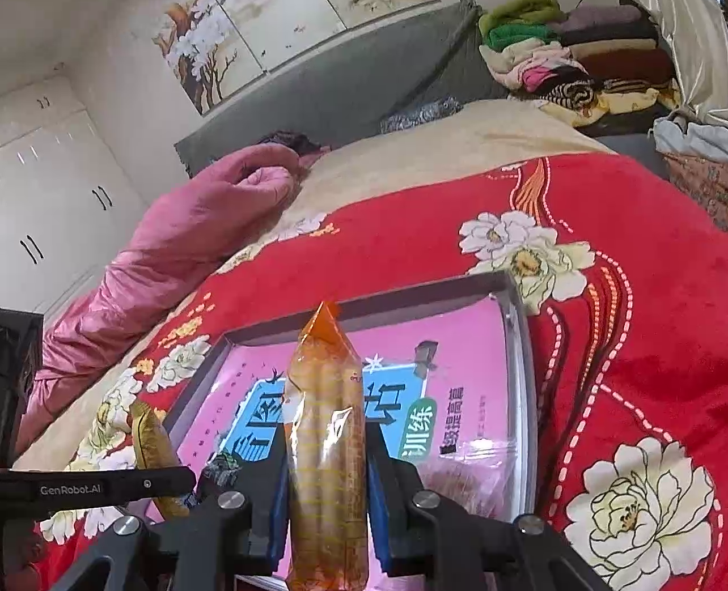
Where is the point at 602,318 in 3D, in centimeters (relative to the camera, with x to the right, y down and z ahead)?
(16.0, 0.9, 19.3)

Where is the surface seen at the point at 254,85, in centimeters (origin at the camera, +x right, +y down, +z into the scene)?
(-68.7, -145.1, 196.7)

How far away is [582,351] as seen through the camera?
0.18m

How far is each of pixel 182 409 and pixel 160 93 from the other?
279.4 cm

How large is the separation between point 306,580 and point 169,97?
2929 mm

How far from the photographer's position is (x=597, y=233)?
0.27 metres

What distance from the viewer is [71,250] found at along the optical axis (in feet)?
6.11

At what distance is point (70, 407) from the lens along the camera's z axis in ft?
1.87

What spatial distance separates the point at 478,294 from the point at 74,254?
2738 millimetres

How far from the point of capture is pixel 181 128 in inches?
85.75

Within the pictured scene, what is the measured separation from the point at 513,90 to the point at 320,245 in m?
1.49

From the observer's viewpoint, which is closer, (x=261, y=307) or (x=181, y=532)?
(x=181, y=532)

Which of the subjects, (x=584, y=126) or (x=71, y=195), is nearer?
(x=584, y=126)

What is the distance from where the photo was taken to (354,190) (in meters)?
0.80

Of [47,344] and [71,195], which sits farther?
[71,195]

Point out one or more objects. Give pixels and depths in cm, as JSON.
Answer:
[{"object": "orange-wrapped biscuit roll", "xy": [325, 457], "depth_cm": 8.9}]

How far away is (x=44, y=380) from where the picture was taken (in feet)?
1.86

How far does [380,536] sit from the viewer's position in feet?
0.22
